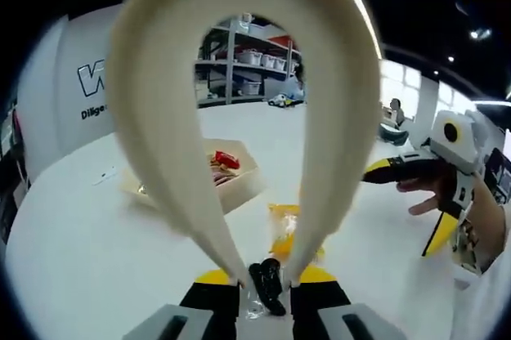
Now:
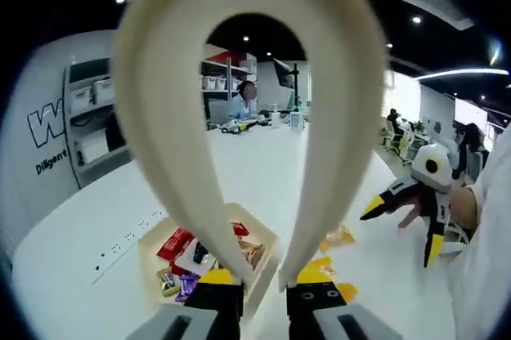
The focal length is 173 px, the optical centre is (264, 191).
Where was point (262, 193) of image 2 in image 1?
[274, 146]
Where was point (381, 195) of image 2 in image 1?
[389, 159]
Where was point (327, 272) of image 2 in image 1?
[294, 215]
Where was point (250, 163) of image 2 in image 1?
[279, 126]
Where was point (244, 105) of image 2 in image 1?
[299, 87]
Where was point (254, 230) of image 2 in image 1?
[243, 162]
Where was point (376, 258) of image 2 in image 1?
[369, 231]
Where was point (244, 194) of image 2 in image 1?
[257, 143]
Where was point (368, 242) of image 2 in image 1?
[366, 212]
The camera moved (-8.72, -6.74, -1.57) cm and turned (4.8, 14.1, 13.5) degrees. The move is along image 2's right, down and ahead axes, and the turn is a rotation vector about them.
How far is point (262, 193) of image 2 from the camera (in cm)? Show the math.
Match in image 1: (274, 146)
Lens distortion: small
With the camera's turn undone = (274, 146) rotated by (-4.8, -14.1, -13.5) degrees = (222, 164)
Disparity in x = 222 - 262 = -40 px
Pixels from centre = 222 - 264 = -42 px
Depth = (focal length * move right - pixels from centre * move ahead) / disparity = (173 * (-8.72) - (-42) * (-1.57)) / (-40) = (-1508.56 - 65.94) / (-40) = -1574.5 / (-40) = 39.4 cm
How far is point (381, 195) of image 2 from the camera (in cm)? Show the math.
Match in image 1: (389, 159)
Lens distortion: too large to triangulate
Depth by eye ≈ 24.2 cm
